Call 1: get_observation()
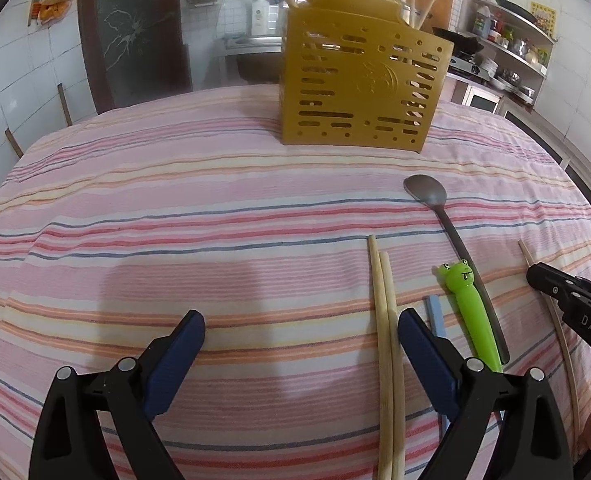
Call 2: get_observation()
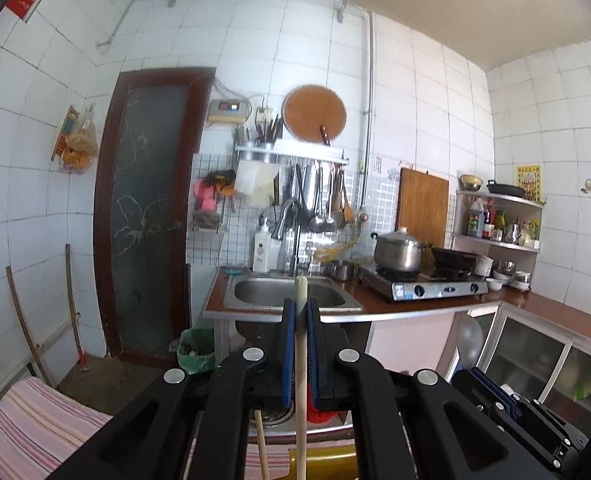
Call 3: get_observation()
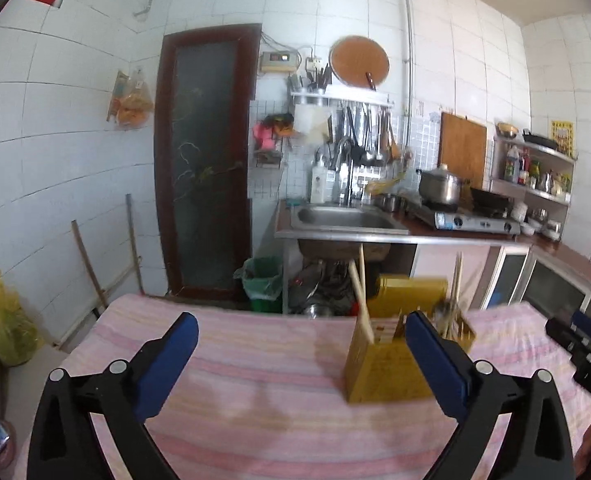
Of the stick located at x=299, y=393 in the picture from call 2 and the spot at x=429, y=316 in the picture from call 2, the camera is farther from the spot at x=429, y=316 in the picture from call 2.
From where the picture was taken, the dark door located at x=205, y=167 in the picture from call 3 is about 144.6 cm away.
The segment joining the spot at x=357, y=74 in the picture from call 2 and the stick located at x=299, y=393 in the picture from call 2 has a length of 170.0 cm.
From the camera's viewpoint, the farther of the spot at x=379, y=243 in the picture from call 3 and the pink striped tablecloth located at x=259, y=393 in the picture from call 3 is the spot at x=379, y=243 in the picture from call 3.
